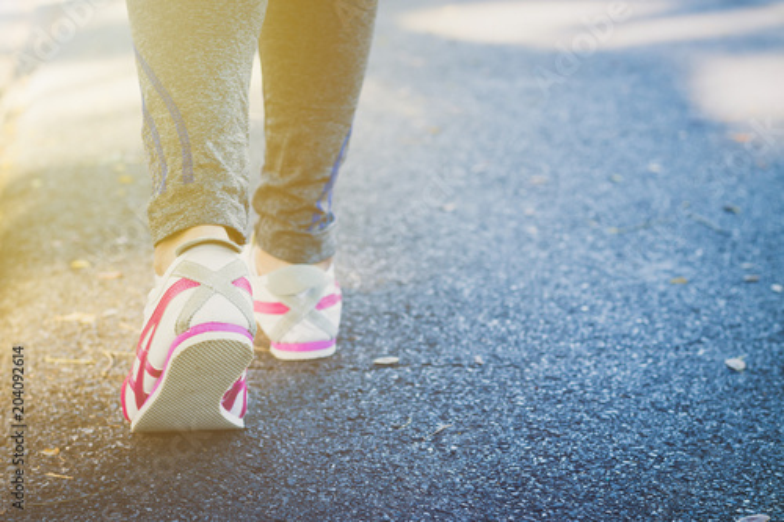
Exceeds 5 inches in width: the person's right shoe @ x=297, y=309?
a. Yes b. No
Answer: b
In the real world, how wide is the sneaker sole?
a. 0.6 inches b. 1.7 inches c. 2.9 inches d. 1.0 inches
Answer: c
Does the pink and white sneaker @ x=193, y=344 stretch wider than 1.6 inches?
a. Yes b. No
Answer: a
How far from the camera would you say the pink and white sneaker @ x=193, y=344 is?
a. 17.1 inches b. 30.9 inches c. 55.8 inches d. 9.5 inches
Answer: b
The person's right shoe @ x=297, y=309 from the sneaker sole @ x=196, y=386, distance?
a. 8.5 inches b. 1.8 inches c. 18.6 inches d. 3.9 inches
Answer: a
